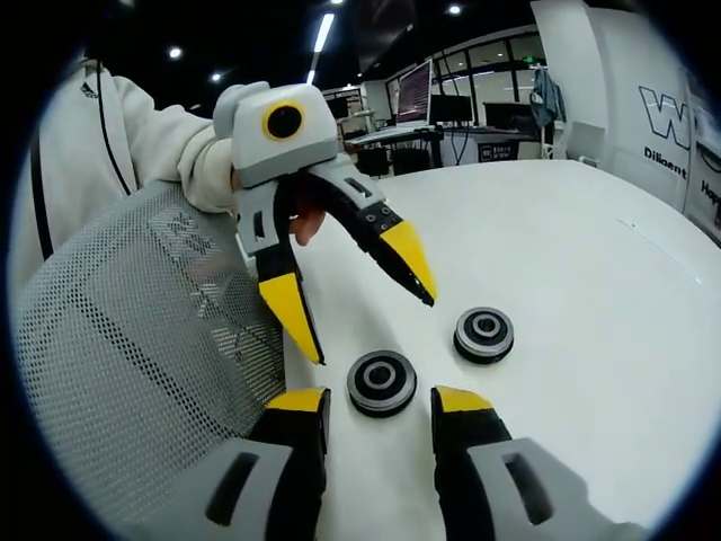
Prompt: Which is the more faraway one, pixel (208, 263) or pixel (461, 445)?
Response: Pixel (208, 263).

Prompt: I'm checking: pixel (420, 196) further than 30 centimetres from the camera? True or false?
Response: True.

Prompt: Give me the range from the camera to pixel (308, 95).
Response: 11.5 centimetres.

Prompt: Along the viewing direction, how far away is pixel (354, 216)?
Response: 13.8 centimetres.

